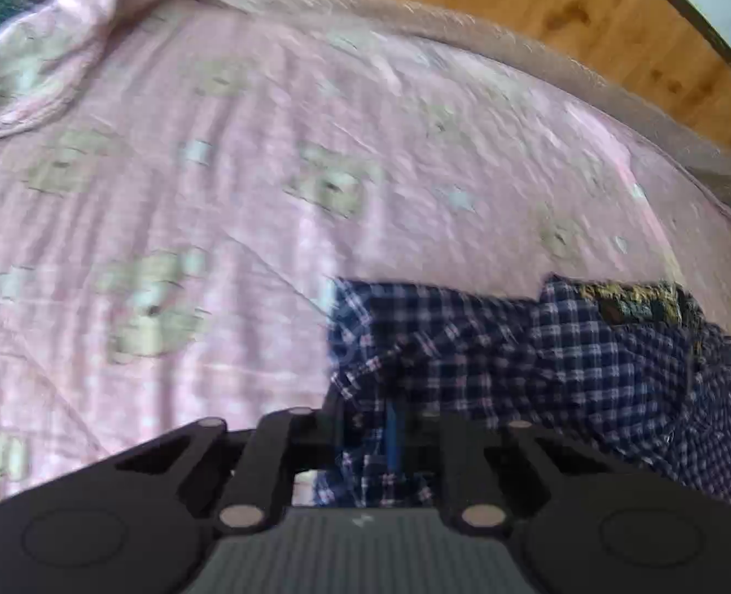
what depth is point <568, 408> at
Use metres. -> 0.211 m.
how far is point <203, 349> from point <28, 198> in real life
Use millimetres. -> I get 145 mm.
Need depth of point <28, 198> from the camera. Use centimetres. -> It's 16.8 cm away.
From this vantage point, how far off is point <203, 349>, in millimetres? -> 168 mm.
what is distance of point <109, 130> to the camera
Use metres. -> It's 0.205 m away.
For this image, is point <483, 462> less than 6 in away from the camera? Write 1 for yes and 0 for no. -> 1
